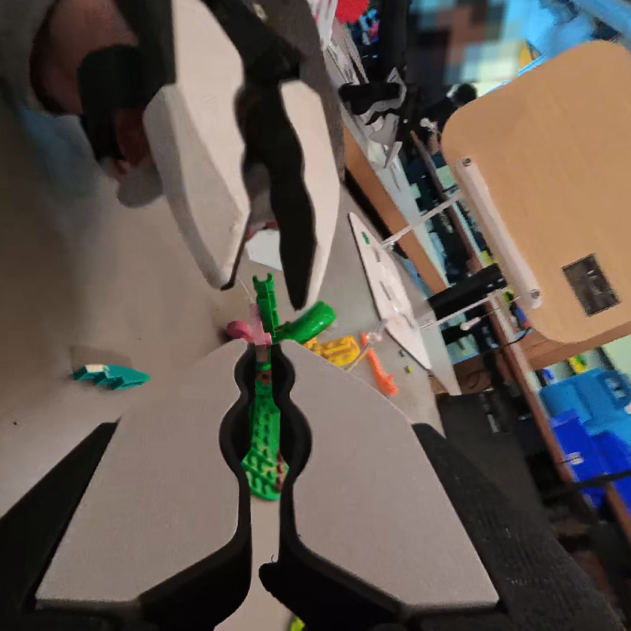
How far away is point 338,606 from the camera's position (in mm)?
65

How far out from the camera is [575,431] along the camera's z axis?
1832 millimetres

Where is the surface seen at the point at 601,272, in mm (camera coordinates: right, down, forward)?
(347, -45, 649)

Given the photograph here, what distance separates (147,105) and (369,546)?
0.135 m

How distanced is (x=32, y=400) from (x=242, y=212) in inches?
3.93

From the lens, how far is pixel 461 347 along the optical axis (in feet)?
10.231

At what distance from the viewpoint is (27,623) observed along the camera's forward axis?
2.10 inches

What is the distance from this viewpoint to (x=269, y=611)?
0.678ft

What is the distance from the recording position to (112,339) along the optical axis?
0.207 meters

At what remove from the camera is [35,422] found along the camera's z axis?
0.155 metres

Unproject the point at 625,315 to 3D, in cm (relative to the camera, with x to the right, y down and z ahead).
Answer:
(37.4, 0.9, 63.8)

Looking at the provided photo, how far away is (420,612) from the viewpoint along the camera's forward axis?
60mm

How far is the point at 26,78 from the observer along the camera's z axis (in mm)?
216

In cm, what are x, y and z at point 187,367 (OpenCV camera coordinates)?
(-6.8, 2.9, 24.3)
